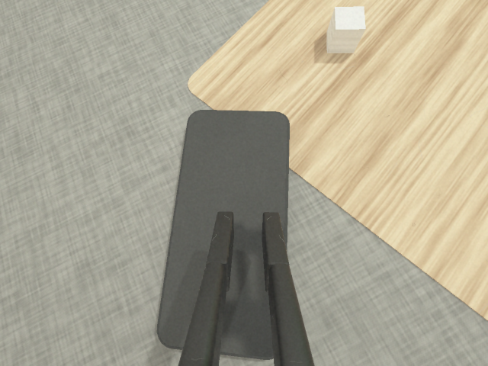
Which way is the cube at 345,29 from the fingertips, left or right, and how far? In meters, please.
0.064 m right
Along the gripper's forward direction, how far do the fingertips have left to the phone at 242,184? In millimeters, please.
Approx. 38 mm
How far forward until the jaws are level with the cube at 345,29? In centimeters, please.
Approx. 9.7 cm
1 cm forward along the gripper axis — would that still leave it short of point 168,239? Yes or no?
Yes
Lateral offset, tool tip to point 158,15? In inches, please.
3.1 in left
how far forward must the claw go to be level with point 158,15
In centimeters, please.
Approx. 15.0 cm
